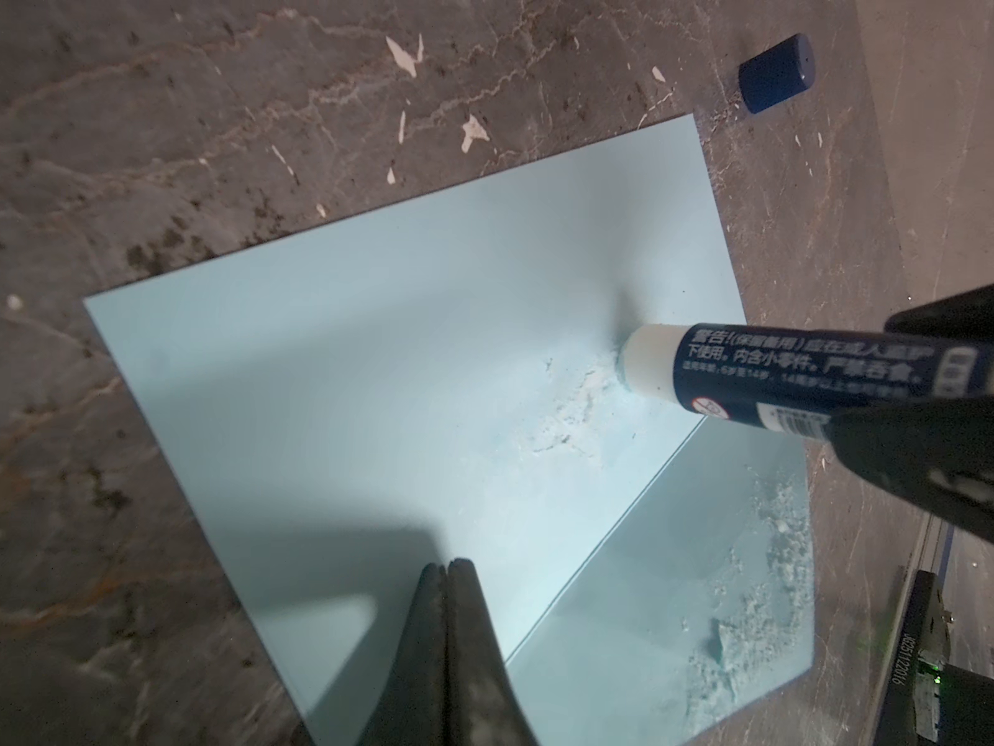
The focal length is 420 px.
[request] If the arm swaps the places of the small dark blue cap @ 778,73 and the light blue envelope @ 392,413, which way does the light blue envelope travel in the image, left or right?
[reply] Right
[request] Sorting the light blue envelope and the small dark blue cap @ 778,73 by pixel x in descending order, which comes first, the small dark blue cap @ 778,73 or the light blue envelope?
[reply] The small dark blue cap
[request] Suppose the light blue envelope and the small dark blue cap @ 778,73 traded spots. Would the light blue envelope then be nearer the camera than the small dark blue cap @ 778,73?
[reply] No
